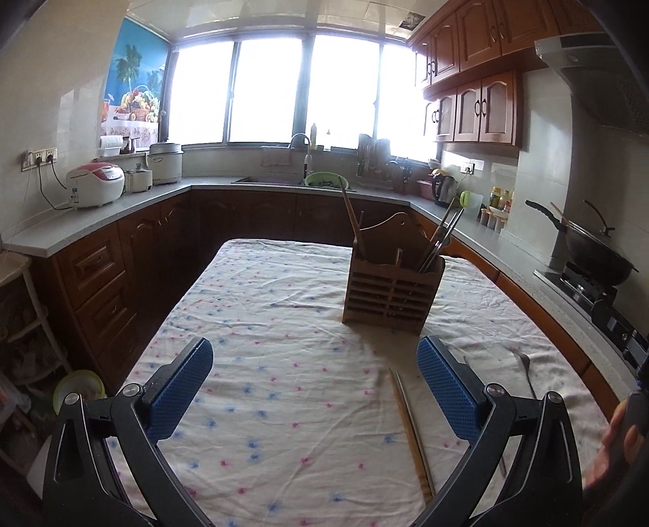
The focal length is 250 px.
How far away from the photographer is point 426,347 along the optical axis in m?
0.10

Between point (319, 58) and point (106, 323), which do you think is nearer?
point (106, 323)

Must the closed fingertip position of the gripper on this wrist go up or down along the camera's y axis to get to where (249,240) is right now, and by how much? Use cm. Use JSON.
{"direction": "up", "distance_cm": 11.0}

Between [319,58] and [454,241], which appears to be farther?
[319,58]

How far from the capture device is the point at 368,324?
0.41 meters

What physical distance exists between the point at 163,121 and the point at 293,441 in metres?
2.67

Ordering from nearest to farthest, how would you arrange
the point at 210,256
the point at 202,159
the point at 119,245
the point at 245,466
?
the point at 245,466, the point at 119,245, the point at 210,256, the point at 202,159

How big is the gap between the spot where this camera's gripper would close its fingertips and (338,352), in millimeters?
241

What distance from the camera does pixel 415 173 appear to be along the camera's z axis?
1842mm

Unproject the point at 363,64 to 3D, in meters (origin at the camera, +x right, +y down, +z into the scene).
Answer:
(0.469, -1.841, 1.704)

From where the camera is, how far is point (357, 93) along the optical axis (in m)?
1.83

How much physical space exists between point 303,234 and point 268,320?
1.23m

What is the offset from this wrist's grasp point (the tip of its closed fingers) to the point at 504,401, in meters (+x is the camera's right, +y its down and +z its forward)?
(0.062, 0.009, -0.077)

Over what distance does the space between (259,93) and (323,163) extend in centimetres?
93.0

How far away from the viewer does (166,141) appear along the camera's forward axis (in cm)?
193.8

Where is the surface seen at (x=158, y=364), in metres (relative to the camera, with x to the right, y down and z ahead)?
(-0.211, 0.135, 0.277)

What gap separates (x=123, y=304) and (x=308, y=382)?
1054 millimetres

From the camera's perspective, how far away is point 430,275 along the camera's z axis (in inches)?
13.89

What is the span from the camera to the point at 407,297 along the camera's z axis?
37.6 cm

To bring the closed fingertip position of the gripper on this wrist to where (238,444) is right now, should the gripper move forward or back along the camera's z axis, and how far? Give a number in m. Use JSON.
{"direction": "forward", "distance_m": 0.072}

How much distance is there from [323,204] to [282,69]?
146.3cm

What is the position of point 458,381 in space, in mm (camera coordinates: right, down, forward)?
(52, 41, 71)

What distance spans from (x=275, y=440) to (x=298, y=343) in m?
0.16

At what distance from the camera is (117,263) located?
2.789 feet

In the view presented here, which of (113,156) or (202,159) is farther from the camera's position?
(202,159)

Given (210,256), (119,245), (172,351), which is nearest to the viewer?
(172,351)

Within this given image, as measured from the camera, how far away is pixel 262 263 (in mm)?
595
